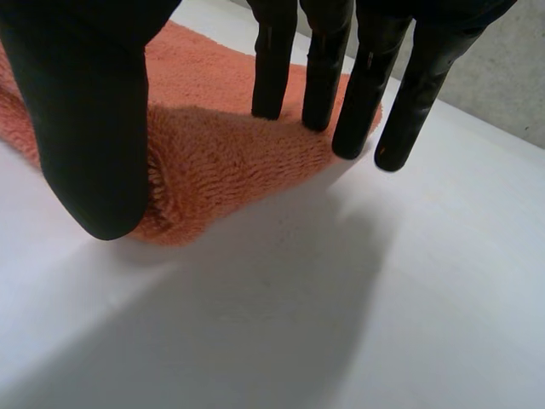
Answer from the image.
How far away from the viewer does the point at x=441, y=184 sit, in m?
0.243 m
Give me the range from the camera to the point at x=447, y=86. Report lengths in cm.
58.1 cm
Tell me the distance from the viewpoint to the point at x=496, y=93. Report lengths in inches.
21.6 in
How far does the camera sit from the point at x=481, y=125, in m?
0.525 m
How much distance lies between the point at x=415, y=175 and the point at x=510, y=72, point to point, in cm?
44.2 cm
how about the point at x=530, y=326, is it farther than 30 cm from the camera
no
